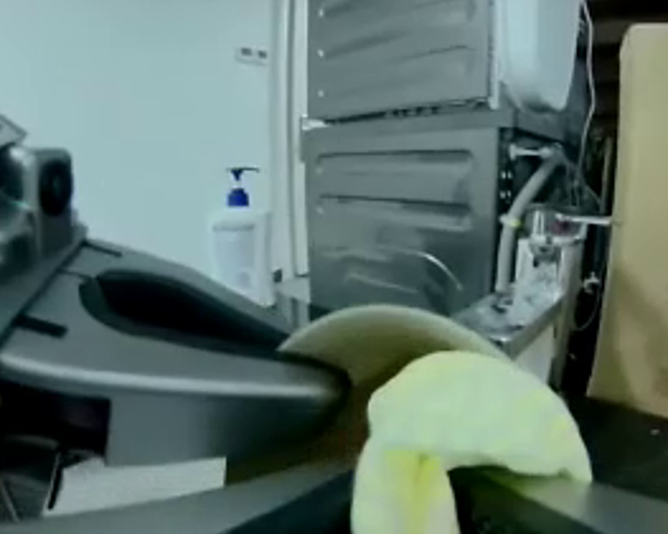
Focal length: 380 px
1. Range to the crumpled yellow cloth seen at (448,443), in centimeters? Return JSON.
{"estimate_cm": 7.5}
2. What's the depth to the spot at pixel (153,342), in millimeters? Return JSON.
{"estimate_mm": 105}
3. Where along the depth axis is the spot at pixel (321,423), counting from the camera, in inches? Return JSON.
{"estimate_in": 4.9}
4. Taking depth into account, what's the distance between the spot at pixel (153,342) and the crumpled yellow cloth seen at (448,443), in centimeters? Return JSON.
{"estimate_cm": 8.1}
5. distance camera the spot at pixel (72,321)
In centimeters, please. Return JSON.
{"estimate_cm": 9.7}
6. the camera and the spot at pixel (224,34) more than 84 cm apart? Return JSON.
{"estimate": true}
